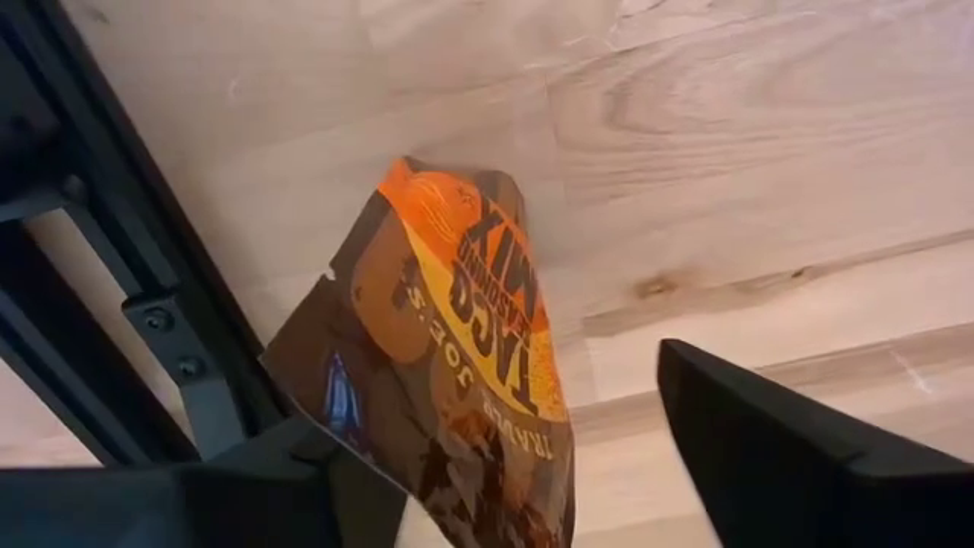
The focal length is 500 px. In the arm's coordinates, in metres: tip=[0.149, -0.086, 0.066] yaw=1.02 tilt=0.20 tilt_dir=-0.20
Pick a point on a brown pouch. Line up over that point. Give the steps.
Brown pouch: pixel (411, 356)
Going straight down, the gripper lands at: (504, 221)
Gap right in the image: about -0.024 m
Gap up in the image: about 0.022 m, ignoring height (the point only appears below the landing spot because of the viewpoint)
Image right, in the arm's axes = (cos(yaw), sin(yaw)) = (cos(1.02), sin(1.02)) = (0.523, 0.852)
Image up, in the arm's axes = (-sin(yaw), cos(yaw)) = (-0.852, 0.523)
Move = gap right * image right + gap up * image up = -0.024 * (0.523, 0.852) + 0.022 * (-0.852, 0.523) = (-0.031, -0.009) m
New position = tip + move = (0.149, -0.086) + (-0.031, -0.009) = (0.118, -0.095) m
Distance to move = sqrt((-0.031)^2 + (-0.009)^2) = 0.032 m
Lined up before moving (within 0.02 m)? 0.032 >= 0.02, so no
